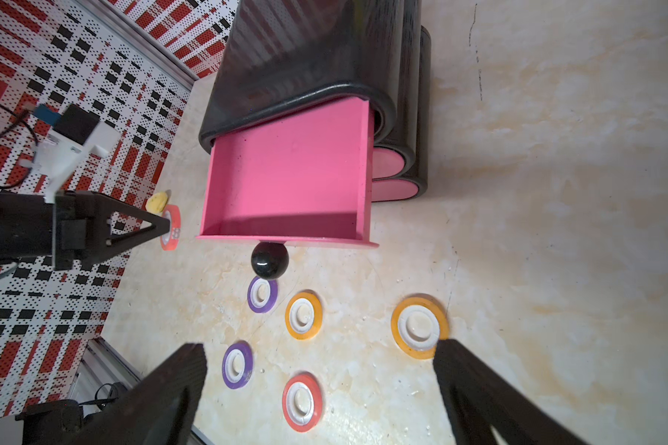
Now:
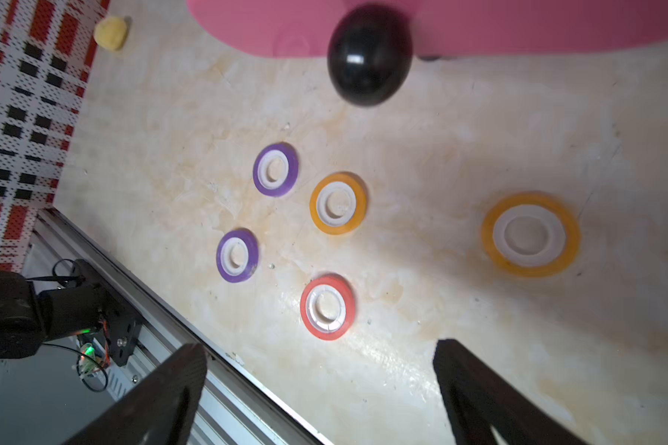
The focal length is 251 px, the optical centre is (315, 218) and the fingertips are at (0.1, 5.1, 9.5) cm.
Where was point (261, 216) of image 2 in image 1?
[254, 329]
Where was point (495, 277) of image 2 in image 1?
[407, 361]
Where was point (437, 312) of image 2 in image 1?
[376, 396]
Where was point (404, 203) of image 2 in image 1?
[345, 309]
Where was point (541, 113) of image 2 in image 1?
[414, 241]
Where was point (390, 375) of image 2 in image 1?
out of view
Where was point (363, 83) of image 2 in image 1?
[268, 272]
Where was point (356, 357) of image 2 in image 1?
[326, 444]
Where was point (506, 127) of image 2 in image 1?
[396, 252]
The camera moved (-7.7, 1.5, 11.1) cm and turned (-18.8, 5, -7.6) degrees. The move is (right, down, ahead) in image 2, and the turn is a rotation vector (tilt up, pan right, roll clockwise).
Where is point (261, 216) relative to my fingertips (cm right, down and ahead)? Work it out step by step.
Same point in image 1: (254, 329)
Lens distortion: small
Without the rotation = (254, 329) rotated by (18.8, -5, 7.6) degrees = (228, 232)
Parallax in x = 228 − 261 = -33 px
Pixels from centre = 228 − 315 = -87 px
Depth = (focal length × move right − pixels from centre × move ahead) ÷ parallax = (251 × (-7.7) − (-87) × 11.1) ÷ (-33) = (-1932.7 − (-965.7)) ÷ (-33) = -967 ÷ (-33) = 29.3 cm
Right of the camera = (x − centre x) × depth ÷ focal length = (261 − 315) × 29.3 ÷ 251 = -6.3 cm
Down from the camera = (y − centre y) × depth ÷ focal length = (216 − 218) × 29.3 ÷ 251 = -0.2 cm
From the fingertips = (right, down, depth) − fingertips = (-6.3, -0.2, 29.3) − (0.1, 5.1, 9.5) = (-6.4, -5.3, 19.8) cm
Between the fingers? no
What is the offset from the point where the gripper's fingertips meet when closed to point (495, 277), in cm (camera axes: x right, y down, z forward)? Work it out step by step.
Same point in image 1: (407, 361)
Lens distortion: small
Without the rotation = (407, 361) rotated by (18.8, -5, 7.6) degrees = (362, 272)
Parallax in x = 362 − 495 = -133 px
Pixels from centre = 362 − 315 = 47 px
Depth = (focal length × move right − pixels from centre × move ahead) ÷ parallax = (251 × (-7.7) − 47 × 11.1) ÷ (-133) = (-1932.7 − 521.7) ÷ (-133) = -2454.4 ÷ (-133) = 18.5 cm
Right of the camera ≈ 13.3 cm
Down from the camera ≈ 4.0 cm
From the fingertips = (right, down, depth) − fingertips = (13.3, 4.0, 18.5) − (0.1, 5.1, 9.5) = (13.2, -1.1, 9.0) cm
Between the fingers? no
